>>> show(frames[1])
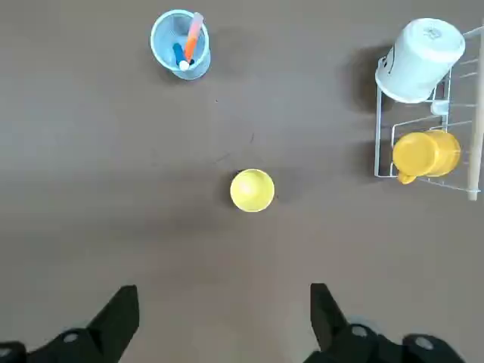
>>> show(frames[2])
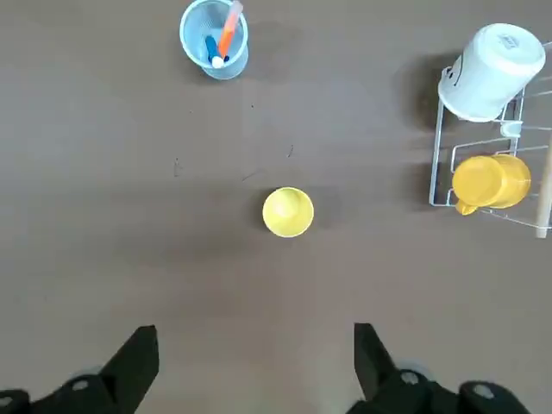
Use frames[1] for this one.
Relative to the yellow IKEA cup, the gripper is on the left.
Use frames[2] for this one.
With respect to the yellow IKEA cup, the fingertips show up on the left side of the frame.
